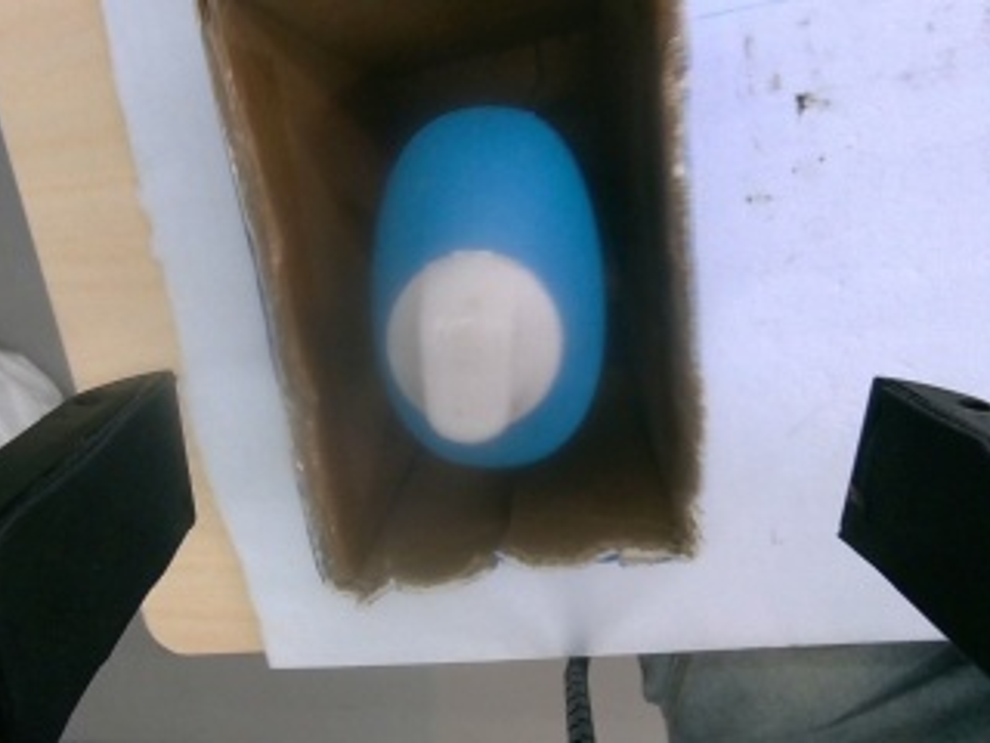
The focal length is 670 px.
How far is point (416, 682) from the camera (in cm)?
115.7
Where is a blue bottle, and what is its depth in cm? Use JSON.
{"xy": [490, 233], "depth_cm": 13.1}
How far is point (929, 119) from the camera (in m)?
0.272
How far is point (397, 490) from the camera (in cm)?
22.0
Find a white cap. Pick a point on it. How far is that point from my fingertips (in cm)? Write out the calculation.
Where the fingertips would meet: at (506, 416), depth ≈ 11.4 cm
White cap: at (474, 348), depth ≈ 11.5 cm
Ahead = object depth - fingertip depth = 11.5 - 11.4 = 0.1 cm
Right of the fingertips ≈ -0.5 cm
Down from the fingertips ≈ -1.2 cm
Straight-line distance = sqrt(ahead^2 + right^2 + down^2) = sqrt(0.1^2 + (-0.5)^2 + (-1.2)^2) = 1.3 cm
